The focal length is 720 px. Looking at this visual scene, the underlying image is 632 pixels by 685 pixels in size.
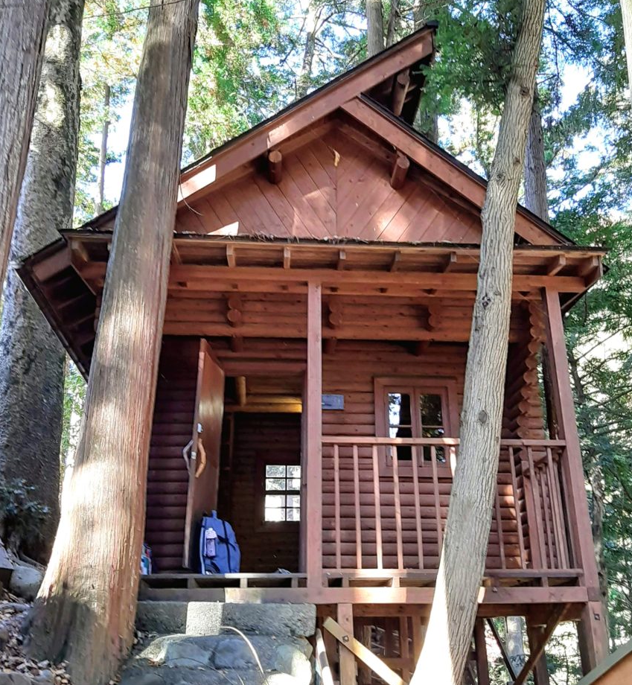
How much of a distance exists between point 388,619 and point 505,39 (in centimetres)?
853

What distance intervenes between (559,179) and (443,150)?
35.3 feet

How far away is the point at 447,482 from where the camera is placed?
359 inches

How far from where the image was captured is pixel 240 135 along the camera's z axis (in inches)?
330

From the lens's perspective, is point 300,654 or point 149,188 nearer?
point 300,654

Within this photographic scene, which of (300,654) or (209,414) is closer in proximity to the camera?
(300,654)

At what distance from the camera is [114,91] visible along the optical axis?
2312 cm

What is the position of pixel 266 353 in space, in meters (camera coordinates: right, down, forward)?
(-0.64, 0.14, 9.35)

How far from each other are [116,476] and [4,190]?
227 centimetres

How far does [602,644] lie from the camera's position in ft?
21.4

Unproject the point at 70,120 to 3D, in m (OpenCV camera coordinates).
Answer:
(-4.04, -3.64, 11.80)

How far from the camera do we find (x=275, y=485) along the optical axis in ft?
40.6

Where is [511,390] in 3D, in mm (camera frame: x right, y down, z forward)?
(2620, 644, 9593)

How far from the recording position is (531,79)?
6.82m

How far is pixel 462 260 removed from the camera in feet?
24.6

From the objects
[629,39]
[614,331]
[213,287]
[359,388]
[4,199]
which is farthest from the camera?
[614,331]

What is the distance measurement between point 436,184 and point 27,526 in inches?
252

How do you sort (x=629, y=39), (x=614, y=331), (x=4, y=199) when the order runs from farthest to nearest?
(x=614, y=331) → (x=629, y=39) → (x=4, y=199)

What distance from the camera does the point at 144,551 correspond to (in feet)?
26.1

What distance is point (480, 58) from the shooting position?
7847 millimetres

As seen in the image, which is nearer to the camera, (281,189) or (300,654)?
(300,654)

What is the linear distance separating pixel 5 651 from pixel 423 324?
233 inches

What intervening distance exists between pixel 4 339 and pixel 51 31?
5.60 m
